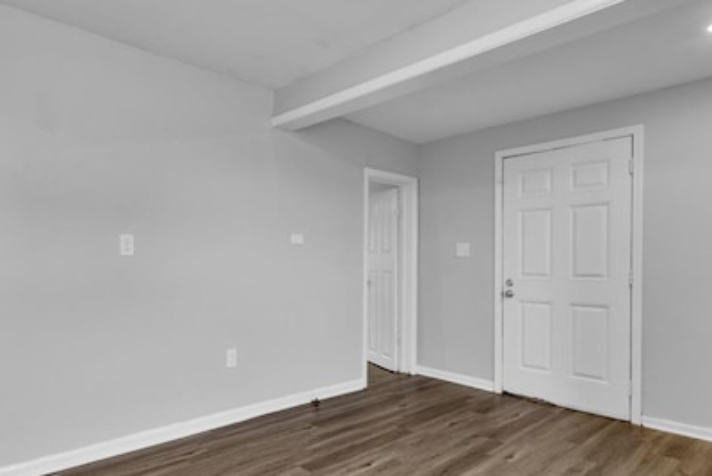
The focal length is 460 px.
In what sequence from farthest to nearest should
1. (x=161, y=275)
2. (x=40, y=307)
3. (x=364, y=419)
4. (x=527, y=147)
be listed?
(x=527, y=147), (x=364, y=419), (x=161, y=275), (x=40, y=307)

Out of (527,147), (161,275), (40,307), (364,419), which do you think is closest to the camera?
(40,307)

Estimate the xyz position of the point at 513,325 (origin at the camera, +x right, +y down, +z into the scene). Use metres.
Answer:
(1.35, 0.78, 4.24)

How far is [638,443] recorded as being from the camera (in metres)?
3.21

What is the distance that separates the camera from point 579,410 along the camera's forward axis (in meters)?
3.85

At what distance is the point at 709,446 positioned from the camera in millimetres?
3229

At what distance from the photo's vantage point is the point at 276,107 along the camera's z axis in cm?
358

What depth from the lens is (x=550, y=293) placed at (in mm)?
4058

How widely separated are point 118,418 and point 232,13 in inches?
96.4

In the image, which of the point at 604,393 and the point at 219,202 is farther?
the point at 604,393

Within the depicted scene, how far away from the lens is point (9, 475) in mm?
2120

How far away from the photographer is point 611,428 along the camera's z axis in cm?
348

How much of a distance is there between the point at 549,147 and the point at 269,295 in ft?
8.55

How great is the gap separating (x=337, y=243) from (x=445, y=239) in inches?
48.5

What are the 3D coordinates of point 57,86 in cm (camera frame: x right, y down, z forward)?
(-169, -85, 242)

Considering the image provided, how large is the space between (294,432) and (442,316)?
7.02ft

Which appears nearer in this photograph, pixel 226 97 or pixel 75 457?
pixel 75 457

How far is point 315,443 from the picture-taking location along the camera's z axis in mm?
2906

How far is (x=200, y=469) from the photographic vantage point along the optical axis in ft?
7.98

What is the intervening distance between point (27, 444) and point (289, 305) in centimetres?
198

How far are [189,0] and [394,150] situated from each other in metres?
2.65

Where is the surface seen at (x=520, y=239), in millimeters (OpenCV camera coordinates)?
(1387, 32, 4233)

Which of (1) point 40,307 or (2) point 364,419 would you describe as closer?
(1) point 40,307
